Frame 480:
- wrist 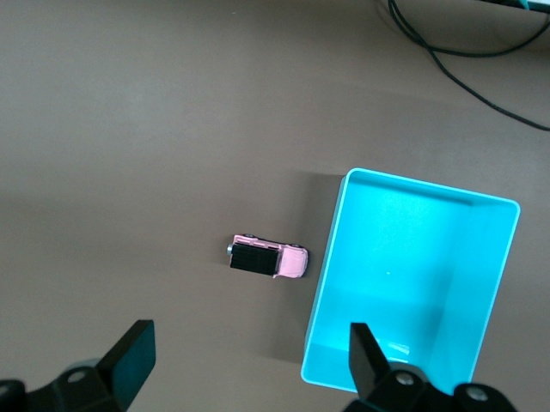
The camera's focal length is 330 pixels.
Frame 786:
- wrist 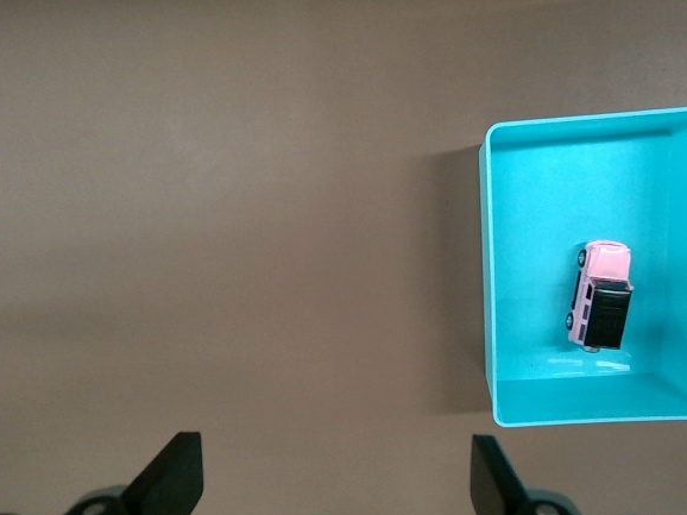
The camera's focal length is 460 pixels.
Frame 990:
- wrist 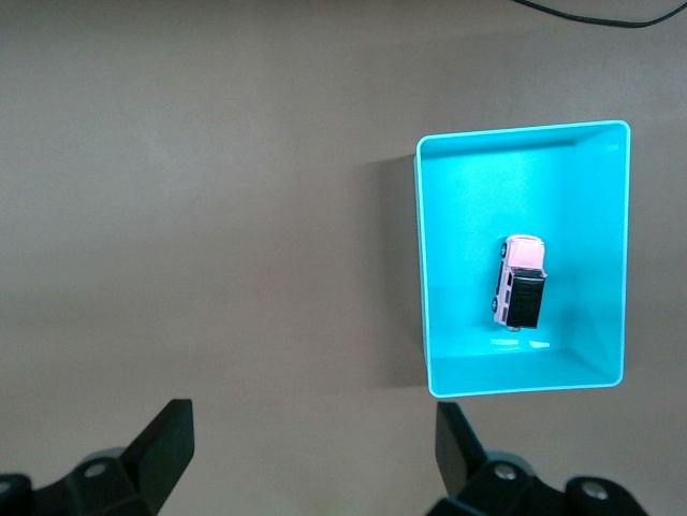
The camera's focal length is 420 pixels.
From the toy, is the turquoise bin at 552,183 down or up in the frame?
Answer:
up
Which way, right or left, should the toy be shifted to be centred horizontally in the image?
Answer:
left
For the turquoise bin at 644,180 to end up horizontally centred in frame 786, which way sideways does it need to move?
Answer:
left
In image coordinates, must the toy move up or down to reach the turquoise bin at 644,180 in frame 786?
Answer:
up
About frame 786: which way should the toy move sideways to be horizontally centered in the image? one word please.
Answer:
left
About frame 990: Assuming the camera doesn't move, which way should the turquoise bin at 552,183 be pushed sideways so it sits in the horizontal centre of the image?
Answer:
left
